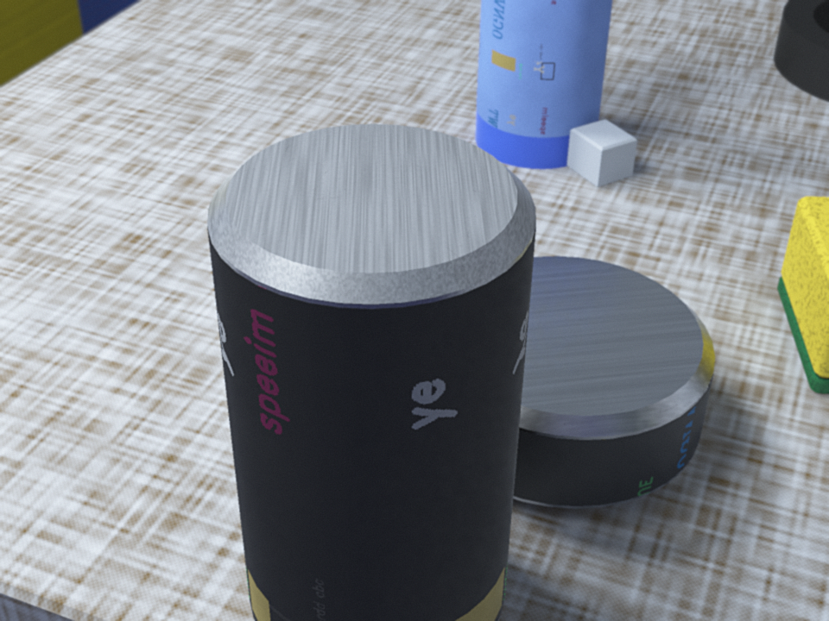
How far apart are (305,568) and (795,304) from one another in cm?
21.4

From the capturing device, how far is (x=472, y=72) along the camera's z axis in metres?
0.56

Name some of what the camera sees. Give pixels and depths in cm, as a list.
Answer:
- can [374,371]: 21.6 cm

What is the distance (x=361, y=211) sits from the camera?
224 millimetres

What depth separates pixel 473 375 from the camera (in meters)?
0.23

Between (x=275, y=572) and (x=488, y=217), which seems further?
(x=275, y=572)

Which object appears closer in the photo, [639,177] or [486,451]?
[486,451]

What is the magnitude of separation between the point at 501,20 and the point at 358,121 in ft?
0.30

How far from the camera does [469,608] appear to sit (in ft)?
0.88

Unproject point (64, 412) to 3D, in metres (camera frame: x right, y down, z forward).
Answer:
(-0.109, 0.032, 0.359)

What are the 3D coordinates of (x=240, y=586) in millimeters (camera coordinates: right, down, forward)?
(-46, 73, 305)

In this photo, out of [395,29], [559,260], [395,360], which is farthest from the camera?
[395,29]

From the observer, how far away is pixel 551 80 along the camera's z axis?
46.2 centimetres

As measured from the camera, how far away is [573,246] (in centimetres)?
43.9

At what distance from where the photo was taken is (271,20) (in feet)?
2.01

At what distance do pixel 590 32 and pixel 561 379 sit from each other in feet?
0.62

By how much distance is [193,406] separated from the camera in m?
0.36

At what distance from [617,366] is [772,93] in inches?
10.85
